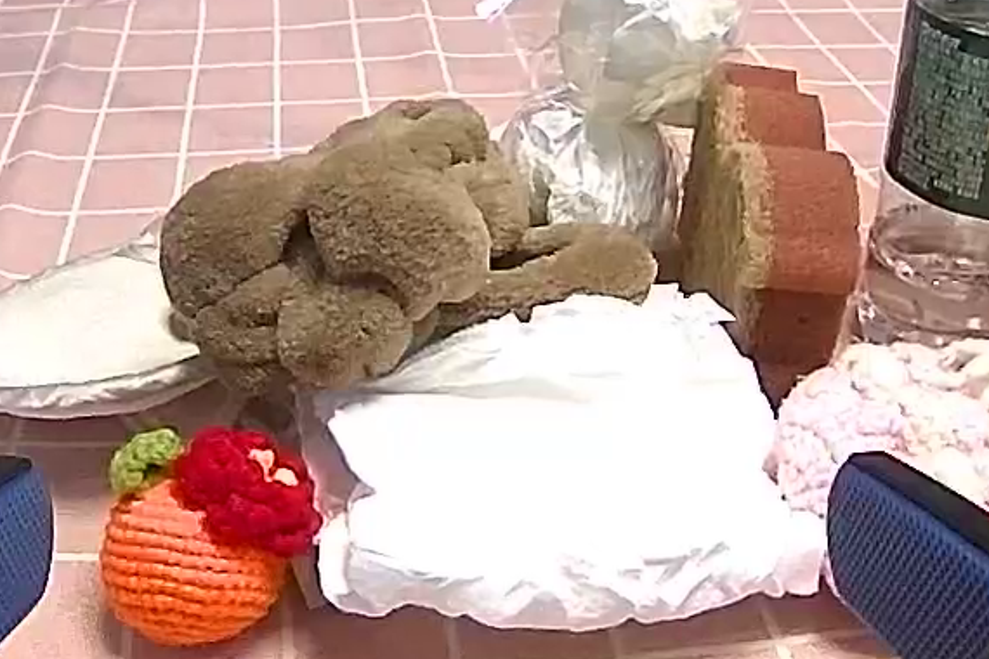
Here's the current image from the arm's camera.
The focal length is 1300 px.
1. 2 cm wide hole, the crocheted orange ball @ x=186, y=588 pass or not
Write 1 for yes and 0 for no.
0
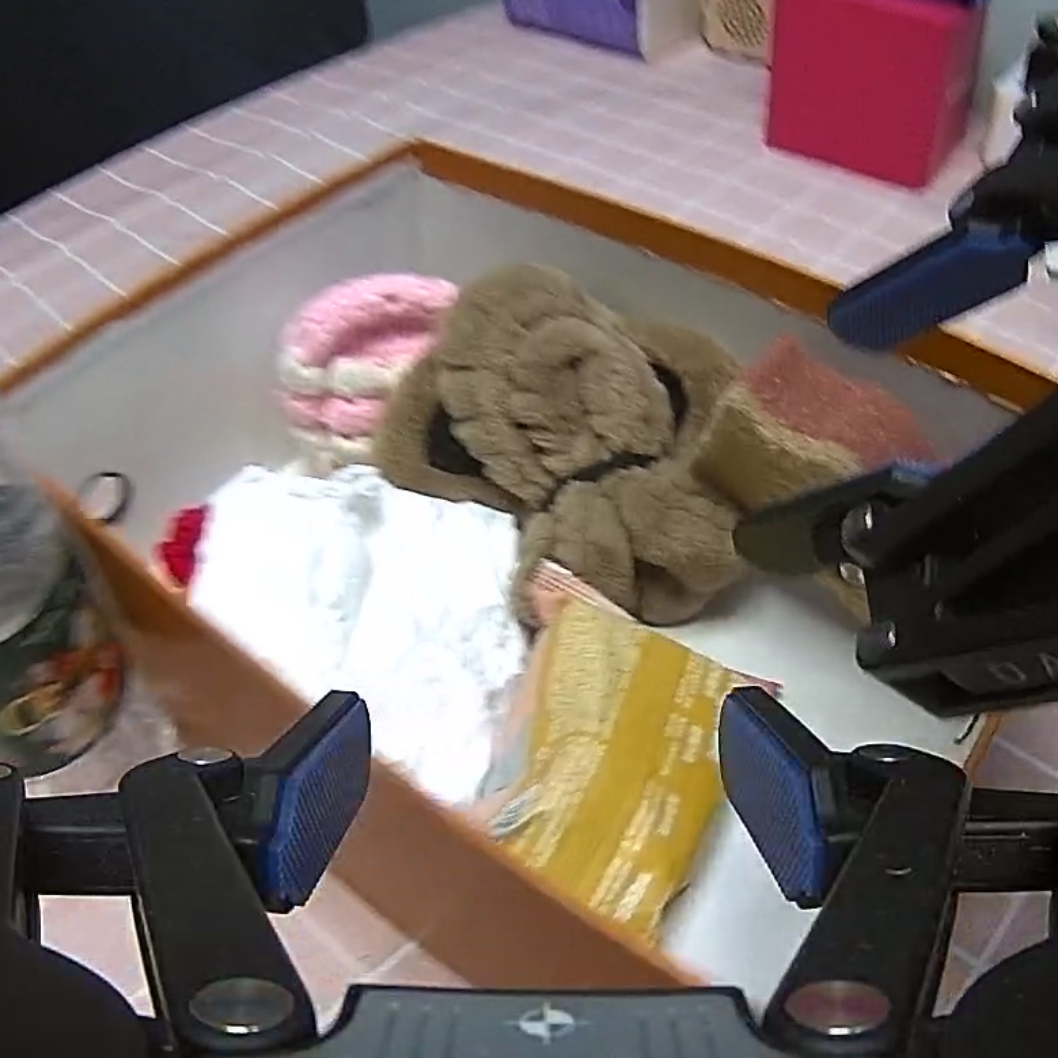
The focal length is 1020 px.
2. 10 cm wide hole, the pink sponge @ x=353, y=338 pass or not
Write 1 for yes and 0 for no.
1
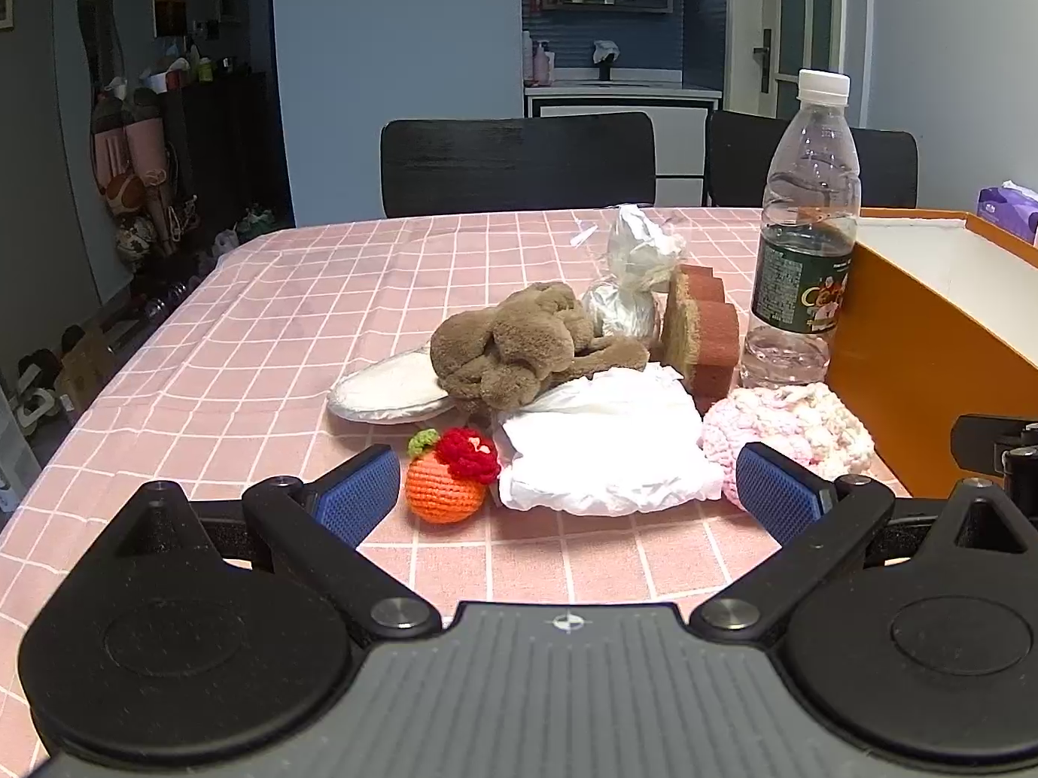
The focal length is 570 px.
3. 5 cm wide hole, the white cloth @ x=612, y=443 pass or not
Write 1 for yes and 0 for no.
0
